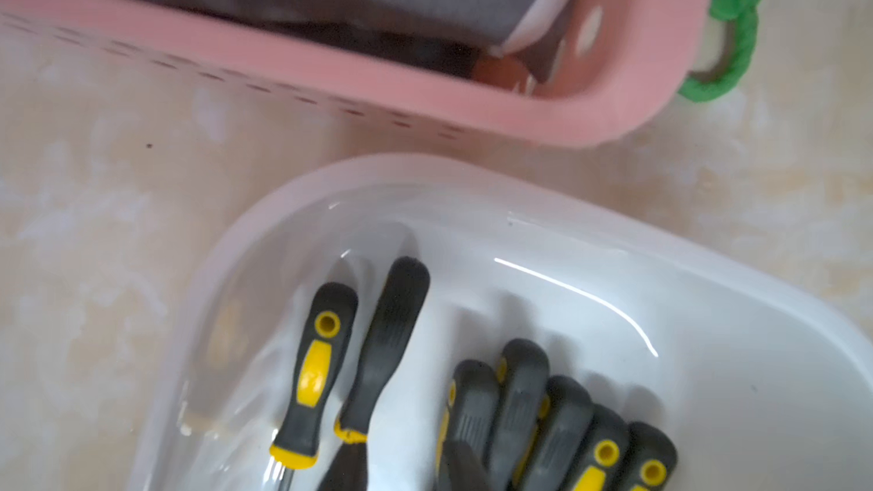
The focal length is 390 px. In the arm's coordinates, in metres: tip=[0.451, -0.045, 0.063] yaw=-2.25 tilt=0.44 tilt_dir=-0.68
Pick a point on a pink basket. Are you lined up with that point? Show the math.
Pink basket: at (629, 43)
Where the gripper would land: (400, 380)
Error right in the image ≈ 0.035 m
Error up in the image ≈ 0.079 m
Image right, in the arm's axes = (cos(yaw), sin(yaw)) = (cos(-2.25), sin(-2.25)) = (-0.628, -0.778)
Image up, in the arm's axes = (-sin(yaw), cos(yaw)) = (0.778, -0.628)
Move = error right * image right + error up * image up = 0.035 * (-0.628, -0.778) + 0.079 * (0.778, -0.628) = (0.039, -0.077) m
New position = tip + move = (0.451, -0.045) + (0.039, -0.077) = (0.490, -0.122) m
Length of the move = sqrt(0.039^2 + (-0.077)^2) = 0.086 m
Lined up (within 0.02 m)? 0.086 >= 0.02, so no
